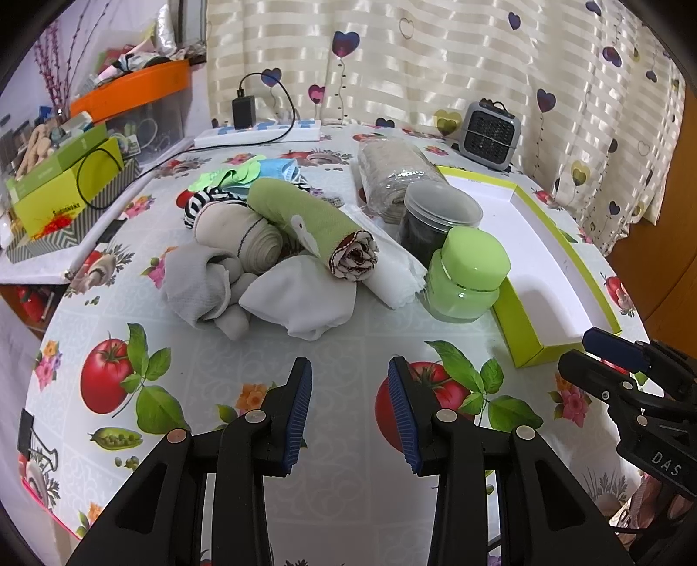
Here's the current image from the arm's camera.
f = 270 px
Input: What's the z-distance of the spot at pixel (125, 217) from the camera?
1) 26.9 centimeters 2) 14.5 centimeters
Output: 1
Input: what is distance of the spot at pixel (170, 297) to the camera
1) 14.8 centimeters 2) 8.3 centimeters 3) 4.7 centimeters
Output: 1
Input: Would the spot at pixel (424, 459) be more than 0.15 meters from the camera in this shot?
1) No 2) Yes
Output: 1
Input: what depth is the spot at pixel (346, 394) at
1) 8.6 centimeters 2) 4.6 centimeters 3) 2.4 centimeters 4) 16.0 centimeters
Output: 4
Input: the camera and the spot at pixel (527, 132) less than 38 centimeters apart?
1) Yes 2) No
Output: 2
